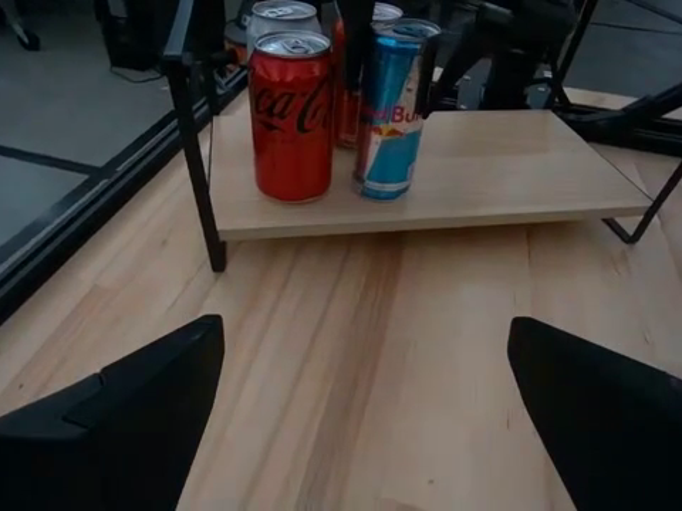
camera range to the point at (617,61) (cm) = 328.6
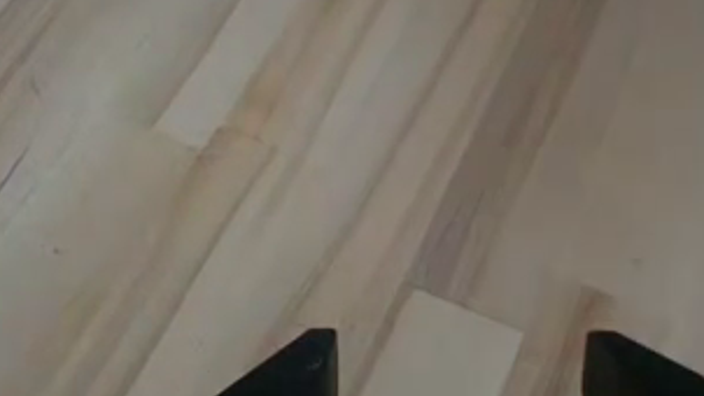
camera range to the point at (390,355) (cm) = 25.4
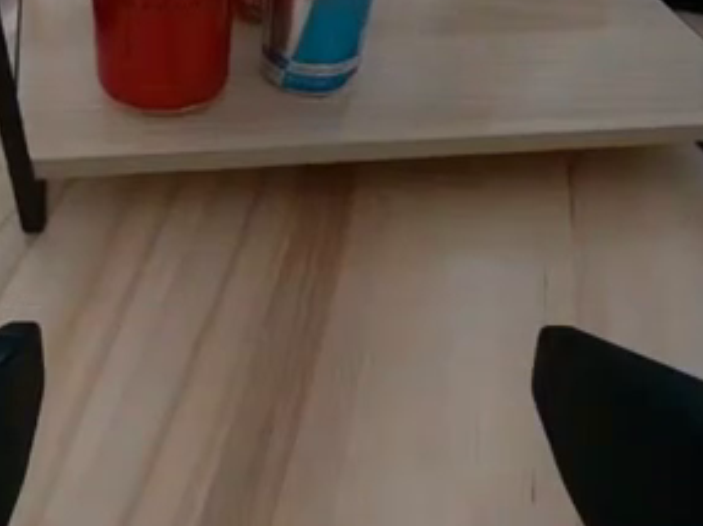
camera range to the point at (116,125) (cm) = 36.3
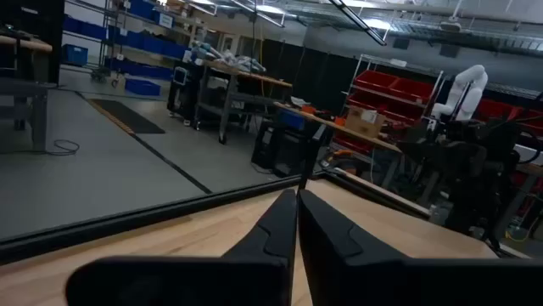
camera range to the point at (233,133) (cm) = 461.3
